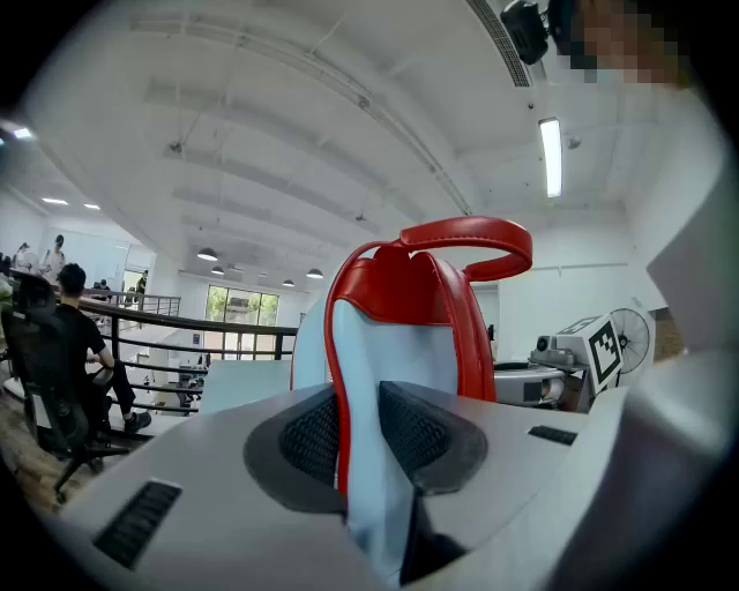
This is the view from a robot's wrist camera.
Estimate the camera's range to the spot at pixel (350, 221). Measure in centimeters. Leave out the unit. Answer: 506.6
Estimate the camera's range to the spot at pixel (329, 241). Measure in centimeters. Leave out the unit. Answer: 647.2
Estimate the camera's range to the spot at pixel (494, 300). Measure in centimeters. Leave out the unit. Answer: 503.2
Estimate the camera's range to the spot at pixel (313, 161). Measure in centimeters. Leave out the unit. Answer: 292.3
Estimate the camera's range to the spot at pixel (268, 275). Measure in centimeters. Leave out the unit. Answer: 808.3
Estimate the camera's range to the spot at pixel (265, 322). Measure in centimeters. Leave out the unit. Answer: 847.4
